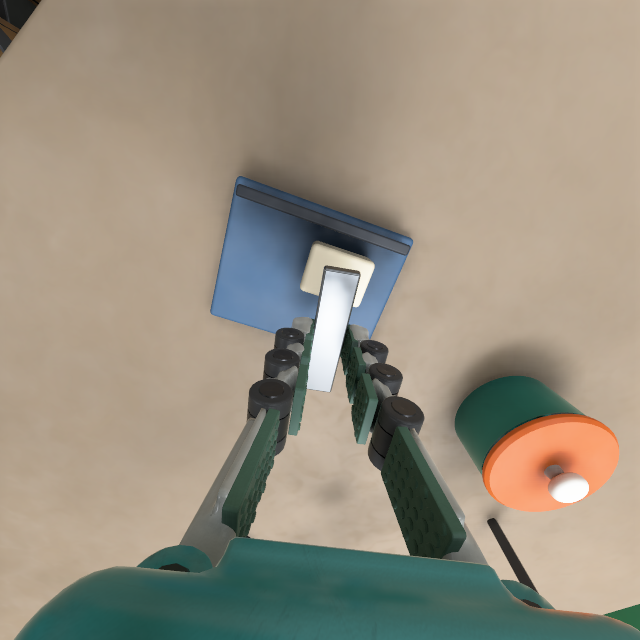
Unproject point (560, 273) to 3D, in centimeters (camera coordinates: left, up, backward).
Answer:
(-21.4, 4.1, -23.7)

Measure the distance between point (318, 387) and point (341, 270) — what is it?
86 mm

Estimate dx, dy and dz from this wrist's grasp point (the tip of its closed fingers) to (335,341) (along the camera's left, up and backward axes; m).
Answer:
(-0.005, 0.005, -0.014)

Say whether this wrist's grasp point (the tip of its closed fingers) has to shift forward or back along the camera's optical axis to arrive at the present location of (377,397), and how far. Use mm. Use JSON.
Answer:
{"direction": "back", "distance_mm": 43}

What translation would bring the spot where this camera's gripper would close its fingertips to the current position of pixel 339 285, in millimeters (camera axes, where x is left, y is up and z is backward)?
(-6, 36, 6)

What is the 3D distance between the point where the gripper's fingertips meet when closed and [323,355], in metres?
0.02

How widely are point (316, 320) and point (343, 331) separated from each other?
0.02 m

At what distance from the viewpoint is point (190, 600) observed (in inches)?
1.22

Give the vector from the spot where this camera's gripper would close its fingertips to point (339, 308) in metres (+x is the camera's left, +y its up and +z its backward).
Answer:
(-0.006, 0.024, -0.002)

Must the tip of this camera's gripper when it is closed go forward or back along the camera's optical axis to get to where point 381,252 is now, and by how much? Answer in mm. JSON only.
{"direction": "forward", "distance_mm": 72}

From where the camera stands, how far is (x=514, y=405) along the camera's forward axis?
0.24 metres

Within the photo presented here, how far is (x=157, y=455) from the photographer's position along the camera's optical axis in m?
0.32

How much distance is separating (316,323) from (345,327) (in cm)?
1.7

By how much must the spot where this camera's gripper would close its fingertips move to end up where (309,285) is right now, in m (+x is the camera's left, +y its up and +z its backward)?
(0.013, 0.044, -0.054)

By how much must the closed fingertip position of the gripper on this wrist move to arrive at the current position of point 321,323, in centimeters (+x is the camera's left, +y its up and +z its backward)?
(0.4, 1.6, -0.7)

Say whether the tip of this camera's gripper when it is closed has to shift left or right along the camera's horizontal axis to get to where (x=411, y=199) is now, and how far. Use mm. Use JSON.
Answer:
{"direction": "right", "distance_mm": 69}

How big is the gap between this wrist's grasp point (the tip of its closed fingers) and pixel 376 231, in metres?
0.12

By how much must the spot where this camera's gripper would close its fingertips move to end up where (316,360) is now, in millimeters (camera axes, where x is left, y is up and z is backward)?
(7, -8, -22)

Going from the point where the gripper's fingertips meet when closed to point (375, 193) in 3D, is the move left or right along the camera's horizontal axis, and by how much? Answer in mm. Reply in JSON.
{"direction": "right", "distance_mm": 40}

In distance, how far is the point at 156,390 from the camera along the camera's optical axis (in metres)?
0.28
